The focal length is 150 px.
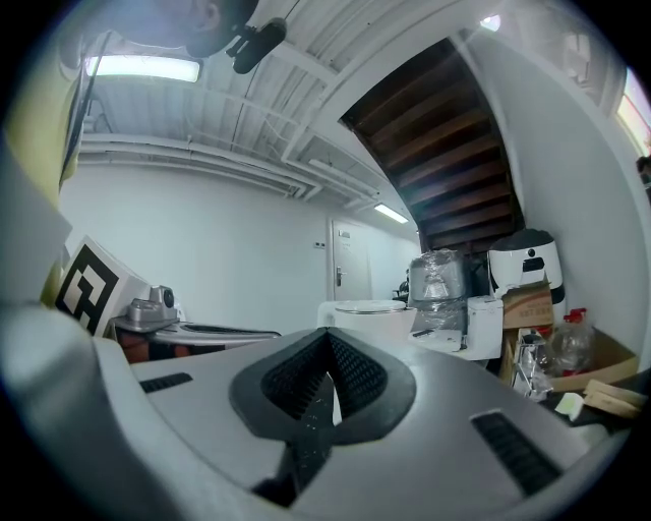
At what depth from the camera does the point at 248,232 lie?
1.996m

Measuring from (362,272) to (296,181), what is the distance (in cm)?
217.5

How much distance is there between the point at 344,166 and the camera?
7.262 ft

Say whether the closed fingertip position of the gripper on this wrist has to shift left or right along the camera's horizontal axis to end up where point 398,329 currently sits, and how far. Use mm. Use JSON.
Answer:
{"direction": "right", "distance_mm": 125}

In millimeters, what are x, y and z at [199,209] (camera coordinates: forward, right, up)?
(1643, -1686, 627)

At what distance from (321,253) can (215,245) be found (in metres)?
1.638

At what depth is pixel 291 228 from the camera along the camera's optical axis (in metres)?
2.373

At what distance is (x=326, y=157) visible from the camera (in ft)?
6.594

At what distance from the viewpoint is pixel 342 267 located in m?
2.873

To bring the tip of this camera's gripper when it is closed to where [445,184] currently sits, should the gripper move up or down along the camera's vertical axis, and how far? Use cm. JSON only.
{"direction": "up", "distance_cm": 87.5}

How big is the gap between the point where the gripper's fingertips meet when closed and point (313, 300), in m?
2.398

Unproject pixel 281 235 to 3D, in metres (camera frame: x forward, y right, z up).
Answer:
(2.261, -0.697, 0.317)

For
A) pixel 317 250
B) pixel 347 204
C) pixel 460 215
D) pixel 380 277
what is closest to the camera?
pixel 460 215

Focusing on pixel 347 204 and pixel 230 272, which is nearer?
pixel 230 272

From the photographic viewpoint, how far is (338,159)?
6.745ft

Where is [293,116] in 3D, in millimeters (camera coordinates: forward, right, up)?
(1359, -382, 1584)

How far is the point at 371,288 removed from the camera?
10.913 ft

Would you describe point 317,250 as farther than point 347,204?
No

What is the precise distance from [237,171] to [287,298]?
202.4 centimetres

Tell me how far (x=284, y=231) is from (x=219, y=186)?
117.7 centimetres

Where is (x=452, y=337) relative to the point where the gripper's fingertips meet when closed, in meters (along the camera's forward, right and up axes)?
(0.678, 0.837, -0.486)

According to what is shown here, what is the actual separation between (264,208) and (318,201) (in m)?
1.031

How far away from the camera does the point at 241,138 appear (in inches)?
60.69

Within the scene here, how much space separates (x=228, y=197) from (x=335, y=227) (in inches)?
74.40

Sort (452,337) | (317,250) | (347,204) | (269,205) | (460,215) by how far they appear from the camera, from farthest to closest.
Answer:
(347,204), (317,250), (269,205), (460,215), (452,337)

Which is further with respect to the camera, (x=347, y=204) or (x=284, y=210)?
(x=347, y=204)

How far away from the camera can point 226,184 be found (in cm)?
188.1
